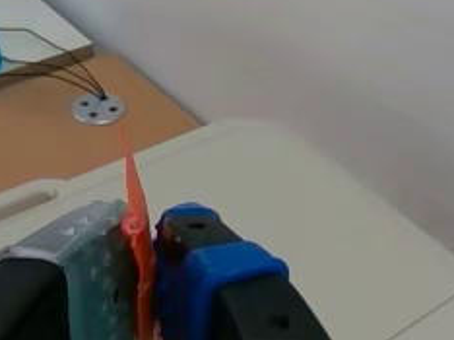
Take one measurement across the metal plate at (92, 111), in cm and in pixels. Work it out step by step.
Real size ≈ 7.4 cm
Edges: (72, 109), (125, 109)
Size in pixels = 125 − 72 = 53 px
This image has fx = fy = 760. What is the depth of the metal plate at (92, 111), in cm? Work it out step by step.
Depth = focal length × real size / size in pixels = 760 × 7.4 / 53 = 106.1 cm
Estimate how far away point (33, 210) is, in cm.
60.4
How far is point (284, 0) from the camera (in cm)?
84.0
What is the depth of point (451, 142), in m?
0.735
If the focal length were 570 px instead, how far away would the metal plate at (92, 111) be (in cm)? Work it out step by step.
Depth = focal length × real size / size in pixels = 570 × 7.4 / 53 = 79.6 cm
